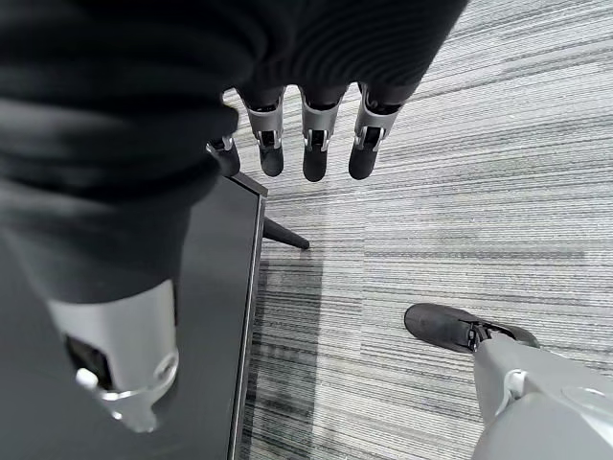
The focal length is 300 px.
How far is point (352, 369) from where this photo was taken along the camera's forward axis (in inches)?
23.71

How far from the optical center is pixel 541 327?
483mm

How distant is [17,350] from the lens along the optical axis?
20.7 centimetres

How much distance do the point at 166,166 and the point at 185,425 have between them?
1.177 feet

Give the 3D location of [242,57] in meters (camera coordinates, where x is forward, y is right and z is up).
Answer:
(0.062, -0.010, 0.038)

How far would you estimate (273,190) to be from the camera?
0.795 meters

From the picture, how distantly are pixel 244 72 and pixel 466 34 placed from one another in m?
0.790

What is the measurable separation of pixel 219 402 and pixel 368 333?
0.328 metres

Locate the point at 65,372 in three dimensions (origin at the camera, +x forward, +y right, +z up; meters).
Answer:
(0.233, -0.176, -0.099)

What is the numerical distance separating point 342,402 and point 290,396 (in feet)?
0.379

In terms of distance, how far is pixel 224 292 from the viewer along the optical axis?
0.389 meters

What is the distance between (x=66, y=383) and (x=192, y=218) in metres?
0.186

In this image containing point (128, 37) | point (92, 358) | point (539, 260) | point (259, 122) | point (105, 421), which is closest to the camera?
point (128, 37)

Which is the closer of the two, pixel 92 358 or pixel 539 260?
pixel 92 358

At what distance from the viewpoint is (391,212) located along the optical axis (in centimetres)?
63.1

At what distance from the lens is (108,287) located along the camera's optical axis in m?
0.065

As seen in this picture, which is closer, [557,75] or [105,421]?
[105,421]

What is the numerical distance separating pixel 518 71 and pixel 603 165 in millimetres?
231

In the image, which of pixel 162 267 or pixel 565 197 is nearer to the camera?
pixel 162 267

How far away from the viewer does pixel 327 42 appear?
2.68 inches

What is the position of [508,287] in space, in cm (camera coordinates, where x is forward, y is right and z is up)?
(51.3, 36.4, -7.3)

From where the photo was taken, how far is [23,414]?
209 millimetres

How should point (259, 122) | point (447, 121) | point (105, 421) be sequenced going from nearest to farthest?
point (259, 122) < point (105, 421) < point (447, 121)
